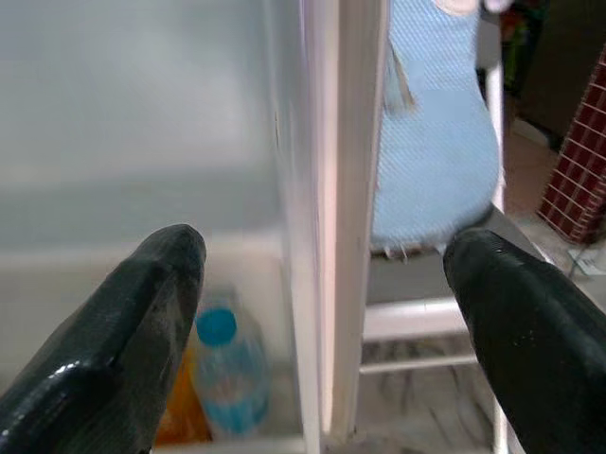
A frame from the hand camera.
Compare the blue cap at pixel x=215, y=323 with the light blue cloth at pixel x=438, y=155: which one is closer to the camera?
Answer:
The blue cap, I think.
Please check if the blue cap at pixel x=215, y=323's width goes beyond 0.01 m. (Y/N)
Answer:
Y
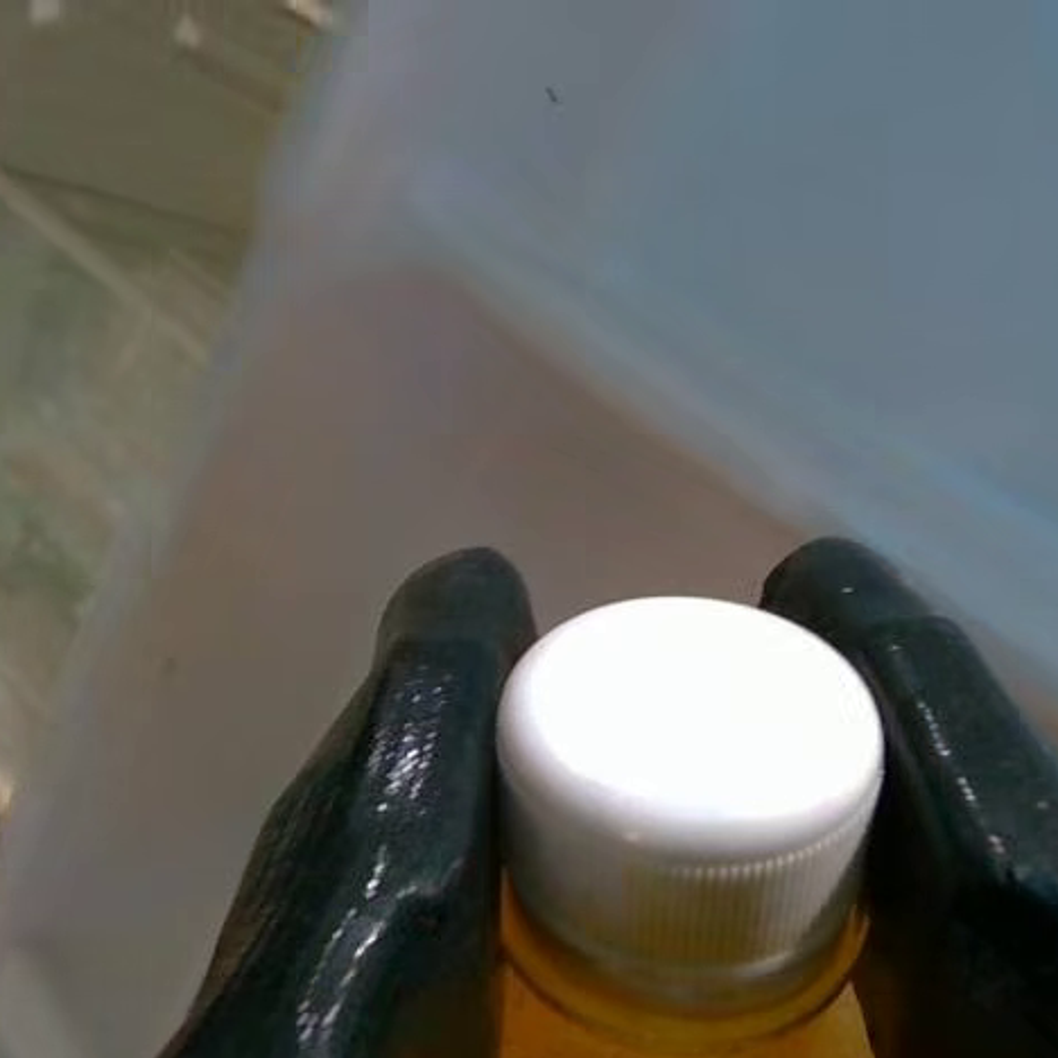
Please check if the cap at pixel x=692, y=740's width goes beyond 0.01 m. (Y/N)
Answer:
Y
